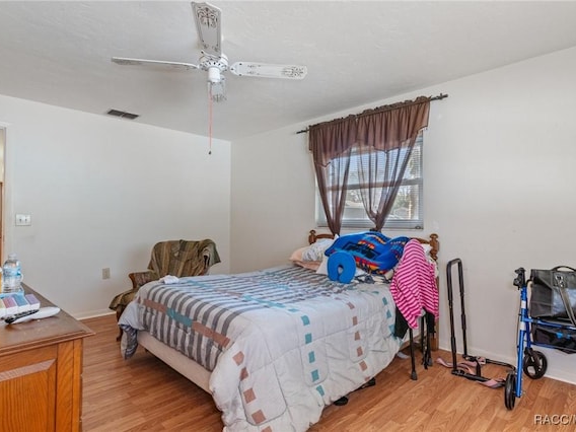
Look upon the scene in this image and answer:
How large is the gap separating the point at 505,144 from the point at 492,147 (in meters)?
0.10

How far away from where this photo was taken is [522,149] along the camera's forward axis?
265cm

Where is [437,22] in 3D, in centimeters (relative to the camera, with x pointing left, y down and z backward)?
(-93, -120, -209)

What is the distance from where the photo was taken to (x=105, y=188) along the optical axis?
4.08 meters

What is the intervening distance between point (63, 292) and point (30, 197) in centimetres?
110

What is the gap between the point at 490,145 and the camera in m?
2.82

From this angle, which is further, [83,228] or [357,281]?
[83,228]

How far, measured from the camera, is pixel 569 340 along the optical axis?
2037 mm

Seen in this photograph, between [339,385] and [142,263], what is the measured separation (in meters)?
3.26

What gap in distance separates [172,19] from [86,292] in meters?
3.27

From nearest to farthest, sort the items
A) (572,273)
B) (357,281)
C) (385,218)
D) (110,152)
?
(572,273) < (357,281) < (385,218) < (110,152)

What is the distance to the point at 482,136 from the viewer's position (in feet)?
9.39

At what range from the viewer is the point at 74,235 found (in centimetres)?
385

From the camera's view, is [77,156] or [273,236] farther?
[273,236]

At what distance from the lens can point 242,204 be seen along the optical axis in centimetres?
514

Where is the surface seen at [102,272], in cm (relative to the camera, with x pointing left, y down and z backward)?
(224, 68, -405)

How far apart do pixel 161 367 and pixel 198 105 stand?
2.60 meters

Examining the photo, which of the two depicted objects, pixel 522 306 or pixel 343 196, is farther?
pixel 343 196

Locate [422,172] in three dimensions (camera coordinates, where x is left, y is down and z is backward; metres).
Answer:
(-1.28, -0.41, -3.23)

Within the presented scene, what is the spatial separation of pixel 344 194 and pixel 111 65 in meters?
2.47

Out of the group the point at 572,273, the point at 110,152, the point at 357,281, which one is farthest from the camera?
the point at 110,152

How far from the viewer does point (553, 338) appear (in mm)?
2088

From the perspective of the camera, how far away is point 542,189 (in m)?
2.56
